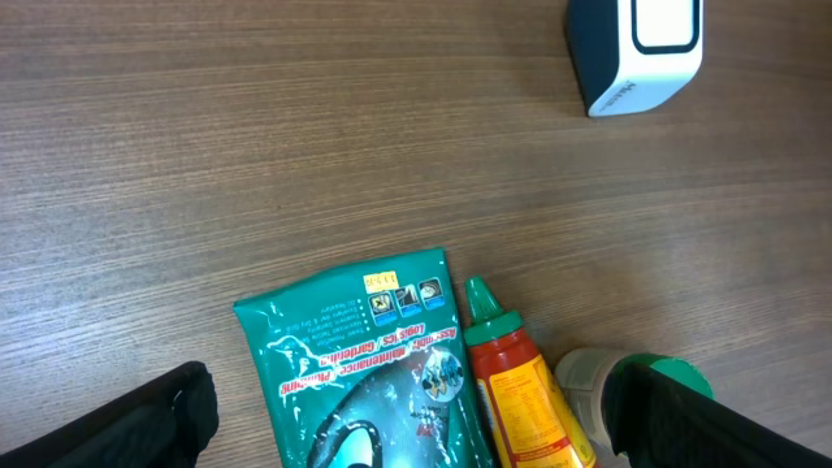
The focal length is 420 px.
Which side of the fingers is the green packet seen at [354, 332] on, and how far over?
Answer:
left 3.9 cm
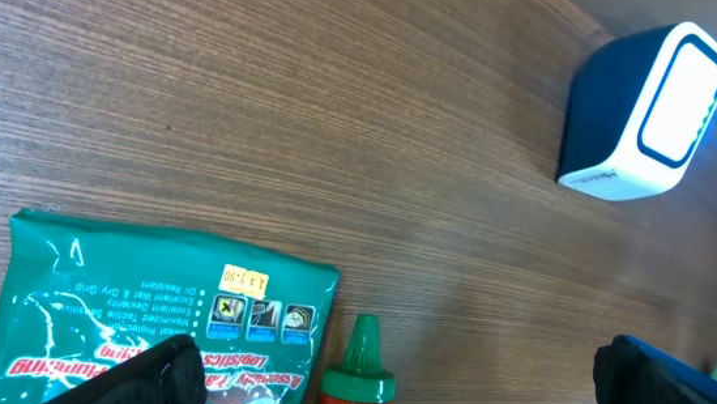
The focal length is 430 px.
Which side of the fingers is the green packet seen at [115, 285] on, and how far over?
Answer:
left 12.1 cm
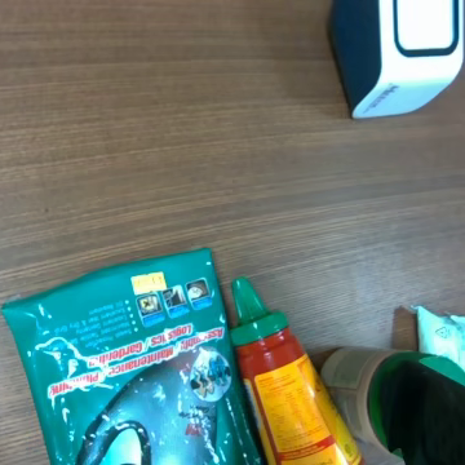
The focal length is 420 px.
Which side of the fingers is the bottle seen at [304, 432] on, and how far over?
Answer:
right 6.9 cm
